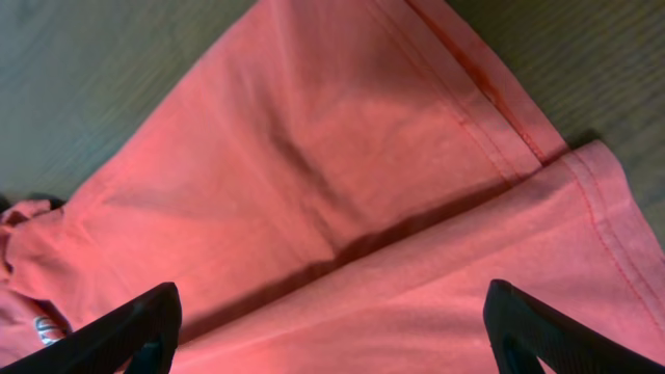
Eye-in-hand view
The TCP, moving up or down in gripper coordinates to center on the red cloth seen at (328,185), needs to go 1 inch down.
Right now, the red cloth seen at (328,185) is 5 inches from the gripper tips.
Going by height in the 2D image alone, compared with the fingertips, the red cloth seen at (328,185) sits higher.
